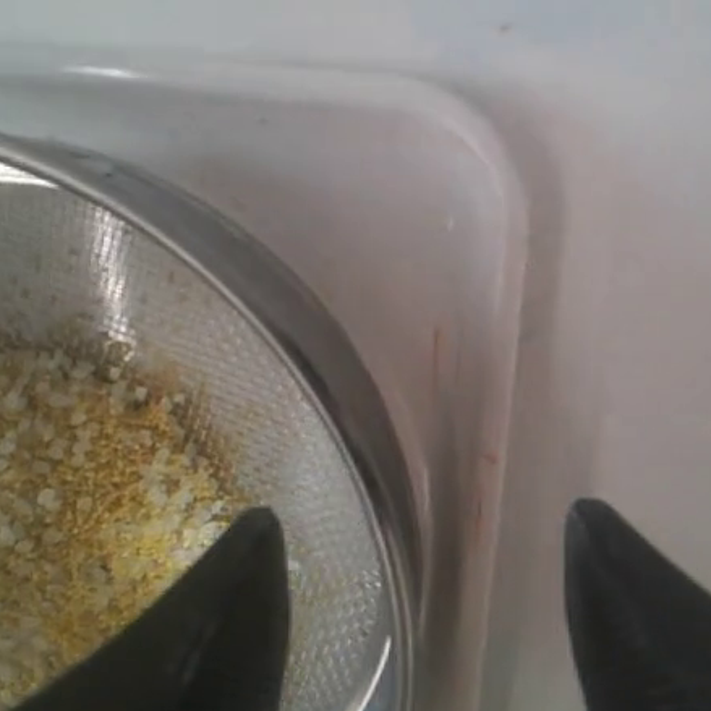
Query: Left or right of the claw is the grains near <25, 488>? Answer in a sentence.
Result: To center on the grains near <25, 488>, the arm must translate left.
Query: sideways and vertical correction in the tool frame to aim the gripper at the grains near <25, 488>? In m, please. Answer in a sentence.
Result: Move the gripper 0.098 meters to the left and 0.029 meters down.
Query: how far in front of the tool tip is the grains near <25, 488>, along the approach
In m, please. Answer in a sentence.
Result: The grains near <25, 488> lies ahead of the gripper tips, along the gripper axis, by 0.079 meters.
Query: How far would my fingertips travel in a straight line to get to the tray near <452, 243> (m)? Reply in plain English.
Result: Straight-line range from the fingertips to the tray near <452, 243>: 0.083 meters.
